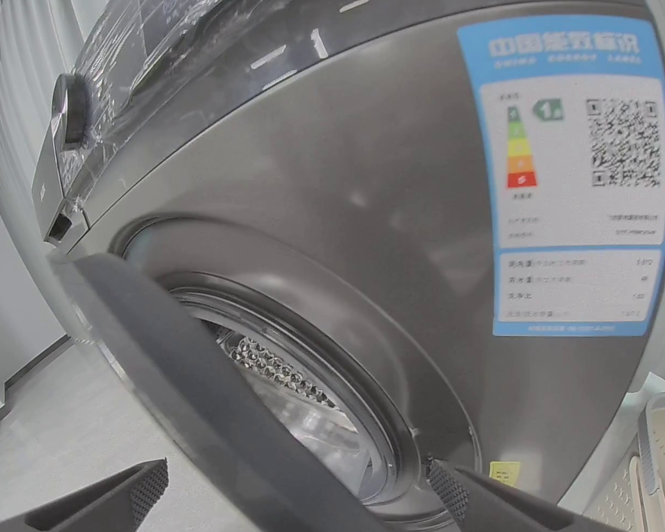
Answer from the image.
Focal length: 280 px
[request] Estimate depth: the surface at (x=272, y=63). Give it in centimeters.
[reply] 9.8 cm
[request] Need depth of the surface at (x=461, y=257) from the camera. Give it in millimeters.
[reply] 106 mm
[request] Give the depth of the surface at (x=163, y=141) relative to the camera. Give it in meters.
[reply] 0.136 m
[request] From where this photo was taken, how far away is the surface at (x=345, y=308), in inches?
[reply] 5.7 in
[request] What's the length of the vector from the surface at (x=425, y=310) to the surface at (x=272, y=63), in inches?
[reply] 4.7 in
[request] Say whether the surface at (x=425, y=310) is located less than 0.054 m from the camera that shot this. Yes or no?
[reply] no
